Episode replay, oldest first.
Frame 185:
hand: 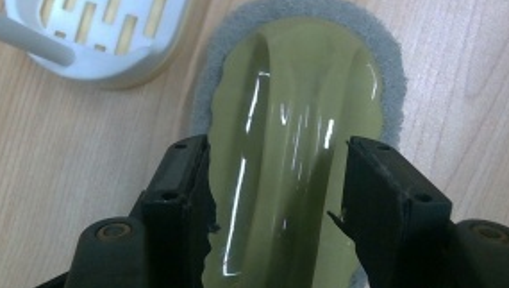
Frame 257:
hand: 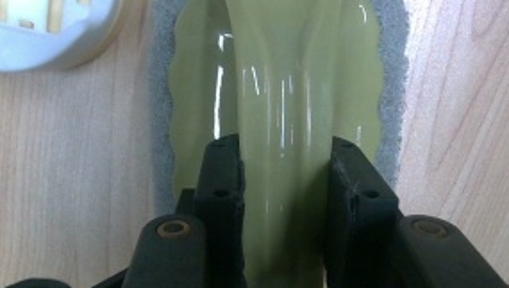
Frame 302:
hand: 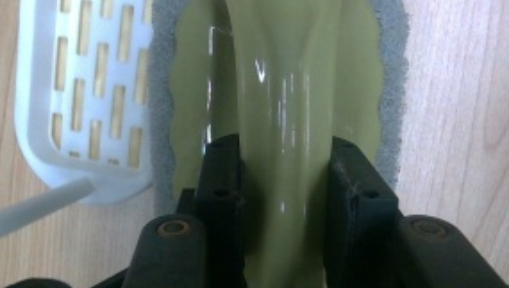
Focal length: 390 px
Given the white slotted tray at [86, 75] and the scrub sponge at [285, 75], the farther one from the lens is the white slotted tray.
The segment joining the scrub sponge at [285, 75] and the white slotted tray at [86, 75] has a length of 10.6 cm.
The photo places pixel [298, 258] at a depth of 9.2 cm.
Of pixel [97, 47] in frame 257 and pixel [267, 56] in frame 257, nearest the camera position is pixel [267, 56] in frame 257.
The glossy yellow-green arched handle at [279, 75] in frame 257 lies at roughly 9.0 cm from the camera.
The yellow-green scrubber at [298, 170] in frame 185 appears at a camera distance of 12.9 cm.
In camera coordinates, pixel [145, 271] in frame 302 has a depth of 6.1 cm.
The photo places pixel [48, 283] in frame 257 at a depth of 6.1 cm.
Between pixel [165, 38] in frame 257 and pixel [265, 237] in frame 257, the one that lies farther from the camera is pixel [165, 38] in frame 257.
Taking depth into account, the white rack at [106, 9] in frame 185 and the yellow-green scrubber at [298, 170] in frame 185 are 10.4 cm apart.
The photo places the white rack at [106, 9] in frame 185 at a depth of 15.9 cm.
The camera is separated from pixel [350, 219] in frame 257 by 7.8 cm.
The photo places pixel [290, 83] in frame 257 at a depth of 9.0 cm.
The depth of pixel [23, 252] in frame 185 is 17.5 cm.
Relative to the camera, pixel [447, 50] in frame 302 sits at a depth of 15.6 cm.
